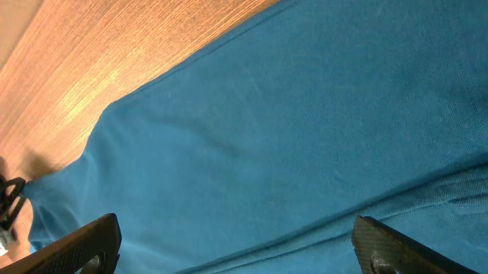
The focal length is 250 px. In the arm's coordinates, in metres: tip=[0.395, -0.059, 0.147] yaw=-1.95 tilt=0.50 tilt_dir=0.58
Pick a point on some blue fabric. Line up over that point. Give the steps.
Blue fabric: pixel (313, 125)
Where the gripper would land: (309, 151)
Gap right in the image ≈ 0.002 m
Gap up in the image ≈ 0.025 m
Image right, in the arm's axes = (cos(yaw), sin(yaw)) = (cos(-1.95), sin(-1.95)) = (-0.370, -0.929)
Image up, in the arm's axes = (-sin(yaw), cos(yaw)) = (0.929, -0.370)
Move = gap right · image right + gap up · image up = 0.002 · (-0.370, -0.929) + 0.025 · (0.929, -0.370) = (0.022, -0.011) m
New position = tip + move = (0.395, -0.059) + (0.022, -0.011) = (0.417, -0.070) m
Distance to move = √(0.022² + (-0.011)²) = 0.025 m
Lined up to begin with (within 0.02 m)? 0.025 ≥ 0.02, so no
